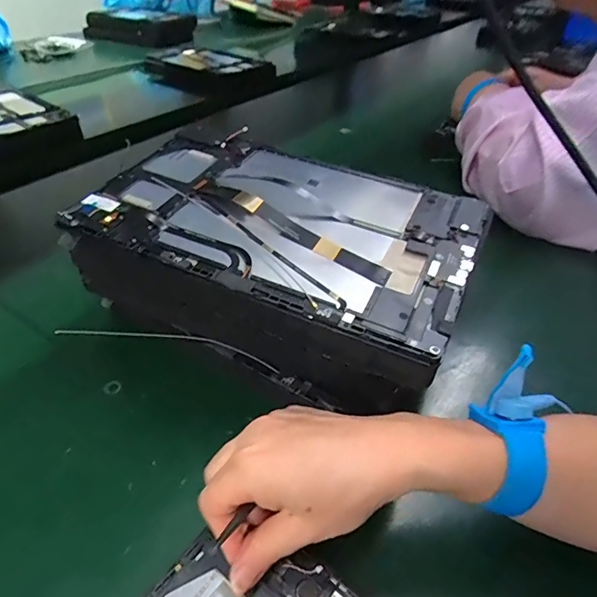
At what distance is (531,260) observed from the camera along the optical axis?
1.609 ft

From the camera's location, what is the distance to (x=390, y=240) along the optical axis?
0.936 ft

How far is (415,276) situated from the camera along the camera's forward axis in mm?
260

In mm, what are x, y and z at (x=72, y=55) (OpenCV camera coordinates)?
(-517, -555, 1056)

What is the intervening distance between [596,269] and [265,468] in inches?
16.18

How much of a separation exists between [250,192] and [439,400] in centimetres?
19.3

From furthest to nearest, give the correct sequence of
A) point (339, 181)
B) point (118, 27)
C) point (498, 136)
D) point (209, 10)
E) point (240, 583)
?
point (209, 10), point (118, 27), point (498, 136), point (339, 181), point (240, 583)

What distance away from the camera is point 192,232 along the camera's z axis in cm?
28.2

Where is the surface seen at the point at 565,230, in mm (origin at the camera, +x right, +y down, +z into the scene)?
(255, -65, 441)

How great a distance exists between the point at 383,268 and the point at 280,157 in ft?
0.46

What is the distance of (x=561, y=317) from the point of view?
1.641 feet

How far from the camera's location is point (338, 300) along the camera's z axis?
0.25 metres

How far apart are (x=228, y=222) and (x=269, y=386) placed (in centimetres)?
10.8

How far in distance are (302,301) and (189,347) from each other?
0.382 feet

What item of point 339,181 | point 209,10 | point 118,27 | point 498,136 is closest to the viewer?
point 339,181

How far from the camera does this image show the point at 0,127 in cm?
65.0

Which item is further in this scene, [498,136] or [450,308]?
[498,136]

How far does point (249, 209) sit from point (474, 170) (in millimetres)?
334

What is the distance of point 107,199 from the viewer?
29.8 cm

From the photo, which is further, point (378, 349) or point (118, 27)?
point (118, 27)

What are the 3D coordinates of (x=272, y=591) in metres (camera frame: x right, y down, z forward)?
(-0.012, 0.137, 0.215)

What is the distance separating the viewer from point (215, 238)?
278 millimetres

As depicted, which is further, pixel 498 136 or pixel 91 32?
pixel 91 32
